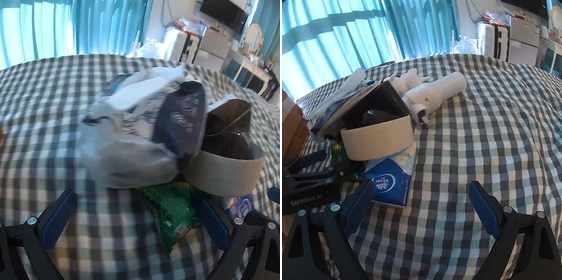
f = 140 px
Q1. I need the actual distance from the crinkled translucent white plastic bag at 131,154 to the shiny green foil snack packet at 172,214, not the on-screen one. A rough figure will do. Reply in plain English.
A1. The distance is about 6 cm.

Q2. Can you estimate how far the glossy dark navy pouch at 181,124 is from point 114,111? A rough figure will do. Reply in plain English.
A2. The distance is about 3 cm.

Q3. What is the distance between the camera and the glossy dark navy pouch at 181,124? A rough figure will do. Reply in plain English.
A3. I'd estimate 7 cm.

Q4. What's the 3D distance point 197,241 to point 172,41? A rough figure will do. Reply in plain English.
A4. 157 cm or so.

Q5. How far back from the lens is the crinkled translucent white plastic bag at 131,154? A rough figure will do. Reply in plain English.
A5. The depth is 6 cm.

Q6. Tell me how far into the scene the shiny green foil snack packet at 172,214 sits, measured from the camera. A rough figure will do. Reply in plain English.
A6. Estimated at 9 cm.

